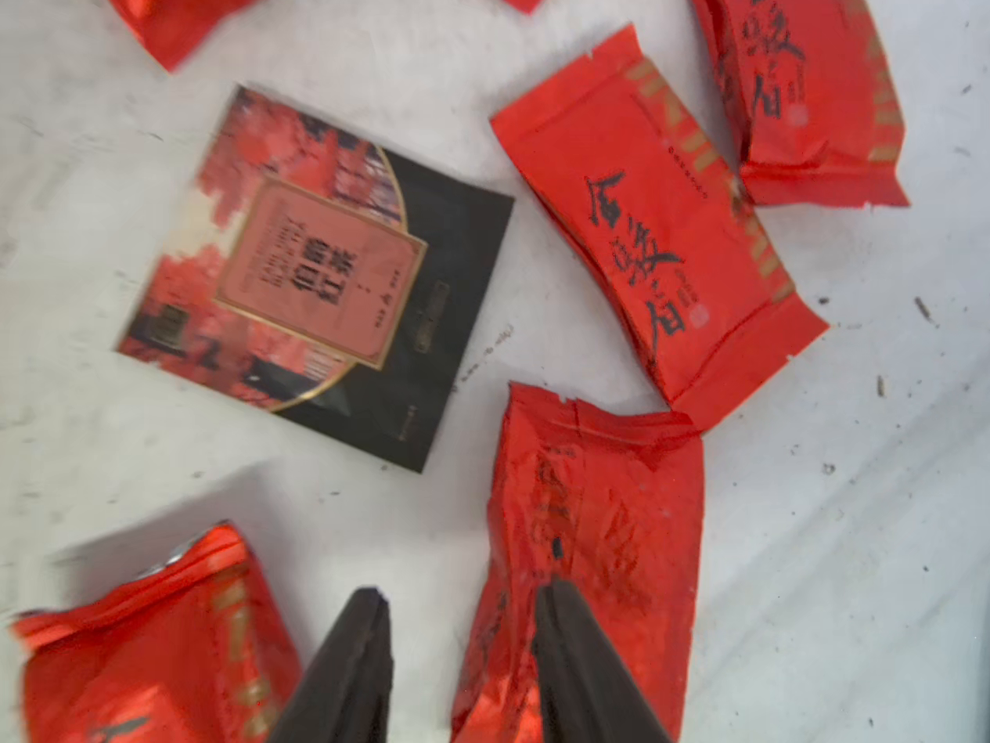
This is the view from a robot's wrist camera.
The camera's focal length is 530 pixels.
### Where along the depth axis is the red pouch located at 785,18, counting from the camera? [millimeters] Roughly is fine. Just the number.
163

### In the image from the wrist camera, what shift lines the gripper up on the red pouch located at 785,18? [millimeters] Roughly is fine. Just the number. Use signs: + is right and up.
(99, 91)

